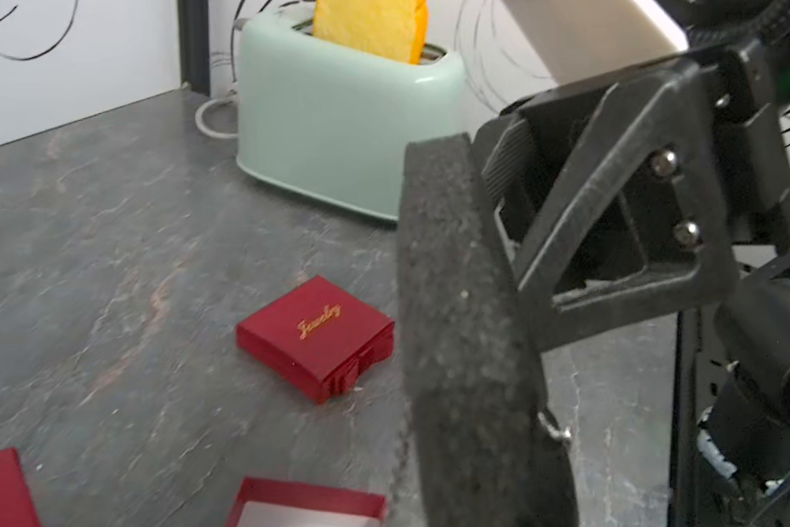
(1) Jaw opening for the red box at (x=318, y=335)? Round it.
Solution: Around 3 in.
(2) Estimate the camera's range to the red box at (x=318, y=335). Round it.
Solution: Around 17 in.
